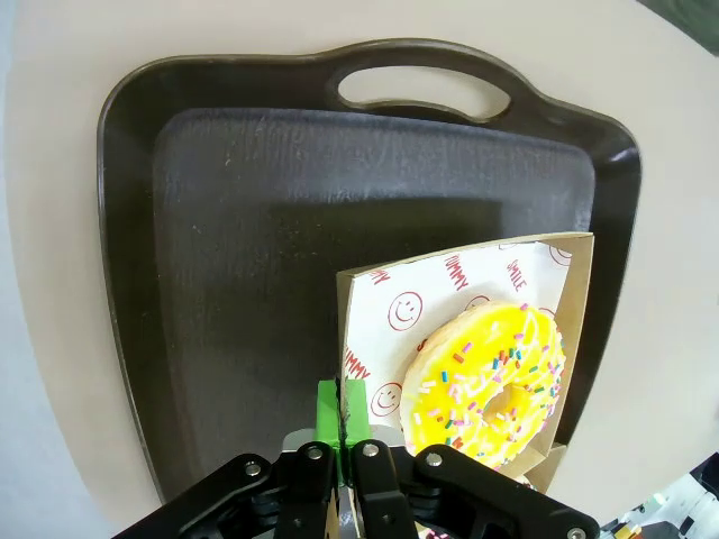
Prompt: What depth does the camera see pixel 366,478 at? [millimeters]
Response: about 87 millimeters

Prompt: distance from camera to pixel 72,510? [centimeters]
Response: about 21.8 centimeters

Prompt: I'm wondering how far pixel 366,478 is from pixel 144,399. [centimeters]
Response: about 15.0 centimeters

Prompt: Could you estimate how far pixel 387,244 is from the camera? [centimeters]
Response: about 21.1 centimeters

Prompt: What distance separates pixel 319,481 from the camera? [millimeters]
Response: about 87 millimeters

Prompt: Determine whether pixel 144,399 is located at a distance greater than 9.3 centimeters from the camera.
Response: yes

